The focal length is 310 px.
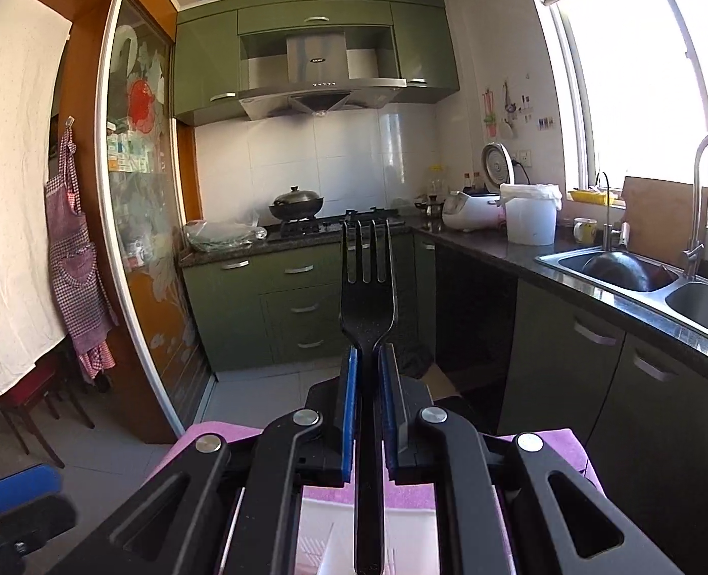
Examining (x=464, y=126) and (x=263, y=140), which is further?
(x=263, y=140)

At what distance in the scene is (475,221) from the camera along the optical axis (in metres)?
1.251

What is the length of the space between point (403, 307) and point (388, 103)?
1.421m

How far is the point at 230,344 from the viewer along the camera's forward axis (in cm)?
167.5

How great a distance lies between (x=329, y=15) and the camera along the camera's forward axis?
1.320 metres

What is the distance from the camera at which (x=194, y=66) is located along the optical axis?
129.2 centimetres

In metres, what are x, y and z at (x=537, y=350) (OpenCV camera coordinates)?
(0.515, 0.180, 0.753)

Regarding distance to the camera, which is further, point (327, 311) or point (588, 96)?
point (327, 311)

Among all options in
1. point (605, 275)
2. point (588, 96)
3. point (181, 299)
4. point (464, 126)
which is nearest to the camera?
point (605, 275)

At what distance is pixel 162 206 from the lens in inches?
53.48

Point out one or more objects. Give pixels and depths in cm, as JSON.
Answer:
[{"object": "black fork", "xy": [367, 303], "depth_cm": 13.4}]

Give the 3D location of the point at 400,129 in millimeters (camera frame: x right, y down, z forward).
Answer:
(328, -1122, 1993)

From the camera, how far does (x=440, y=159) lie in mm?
2049

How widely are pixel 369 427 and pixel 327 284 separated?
5.120ft

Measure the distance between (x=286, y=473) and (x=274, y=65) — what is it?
230.6cm

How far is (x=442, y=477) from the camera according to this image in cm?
6.1

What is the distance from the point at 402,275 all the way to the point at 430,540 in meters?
1.612

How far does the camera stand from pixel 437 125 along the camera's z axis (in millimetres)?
1995
